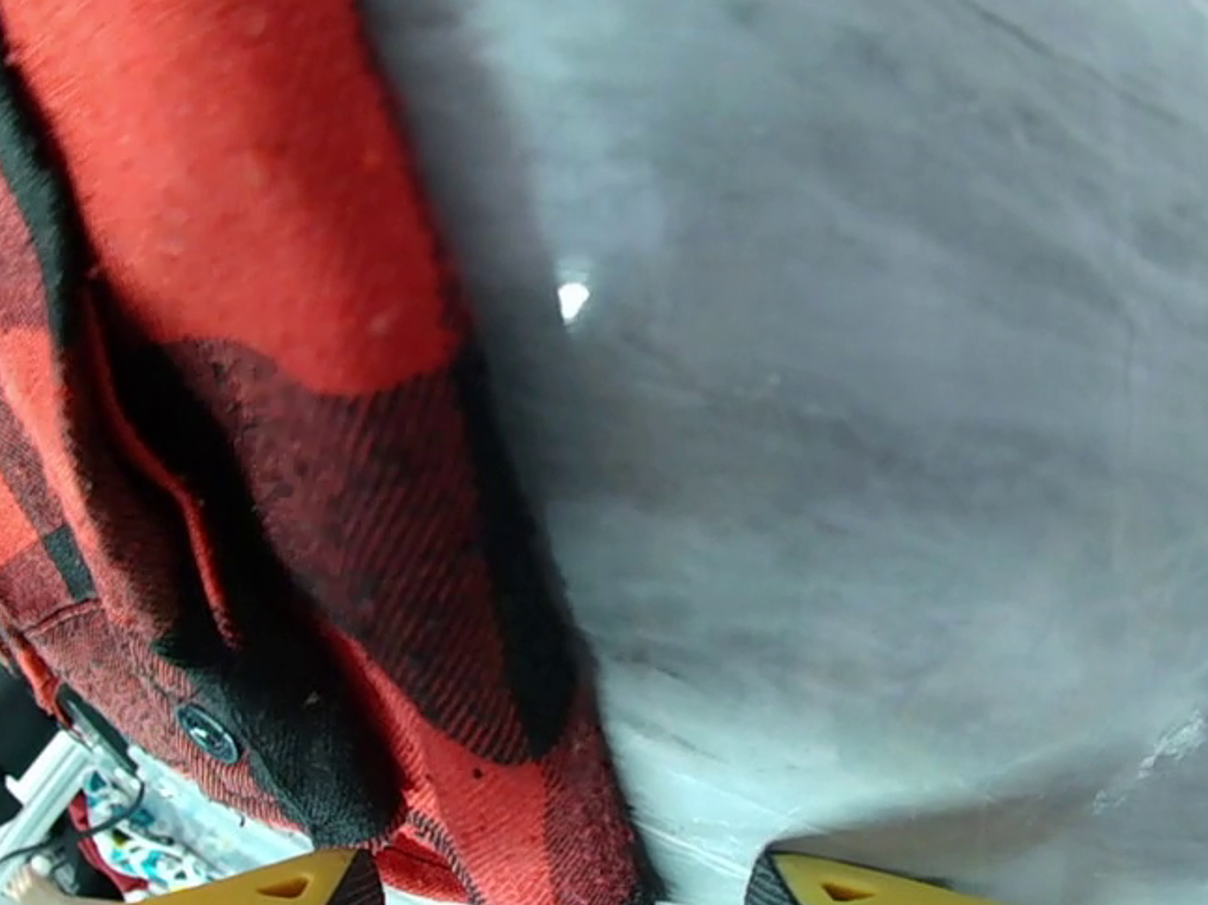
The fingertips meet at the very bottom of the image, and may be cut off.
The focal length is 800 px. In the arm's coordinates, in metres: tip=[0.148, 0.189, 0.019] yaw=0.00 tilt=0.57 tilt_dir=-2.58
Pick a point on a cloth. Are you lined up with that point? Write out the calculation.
Cloth: at (131, 330)
Where the gripper would land: (580, 885)
Gap right in the picture ≈ -0.040 m
Gap up in the picture ≈ 0.069 m
Picture right, in the arm's axes = (cos(yaw), sin(yaw)) = (cos(0.00), sin(0.00)) = (1.000, 0.000)
Picture up, in the arm's axes = (-sin(yaw), cos(yaw)) = (0.000, 1.000)
Move = gap right × picture right + gap up × picture up = -0.040 × (1.000, 0.000) + 0.069 × (0.000, 1.000) = (-0.040, 0.069) m
Goal = tip + move = (0.148, 0.189) + (-0.040, 0.069) = (0.108, 0.258) m
Distance to move = √((-0.040)² + 0.069²) = 0.080 m
Lined up (within 0.02 m)? 0.080 ≥ 0.02, so no
